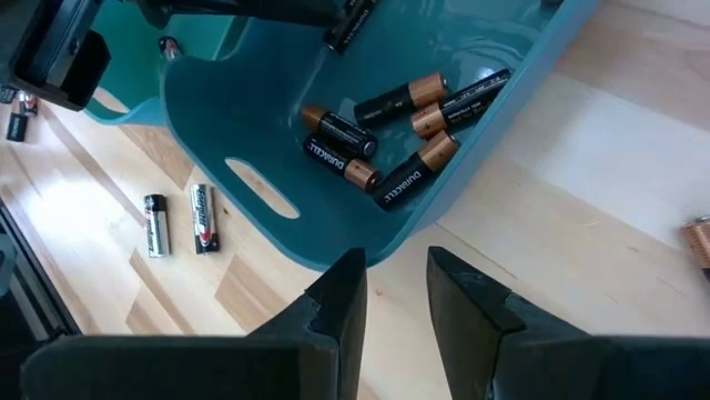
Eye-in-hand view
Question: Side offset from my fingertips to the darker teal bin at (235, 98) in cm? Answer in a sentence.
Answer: It's 7.7 cm to the left.

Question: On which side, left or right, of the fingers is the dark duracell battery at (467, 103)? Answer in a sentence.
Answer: Pretty sure it's right.

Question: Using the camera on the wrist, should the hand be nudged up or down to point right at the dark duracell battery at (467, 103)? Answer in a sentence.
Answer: The gripper should go up.

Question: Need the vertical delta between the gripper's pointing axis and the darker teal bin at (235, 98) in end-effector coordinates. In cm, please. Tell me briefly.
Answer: About 4.0 cm up.

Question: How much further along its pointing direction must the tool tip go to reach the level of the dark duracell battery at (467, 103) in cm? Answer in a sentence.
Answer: That'd be 7.7 cm.

